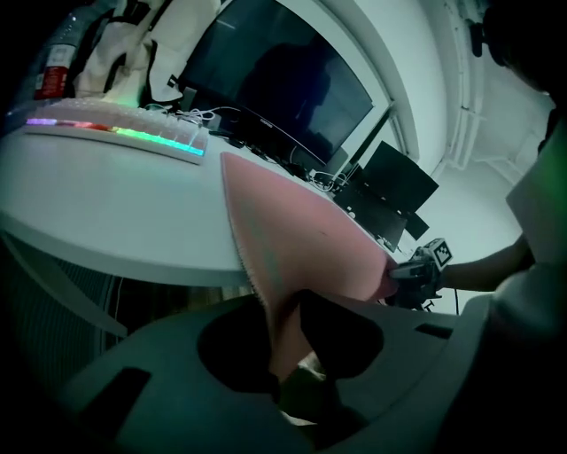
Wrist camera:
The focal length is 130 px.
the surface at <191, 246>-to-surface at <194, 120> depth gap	235 millimetres
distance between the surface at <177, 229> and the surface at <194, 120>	458 millimetres
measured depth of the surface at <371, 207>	578 millimetres
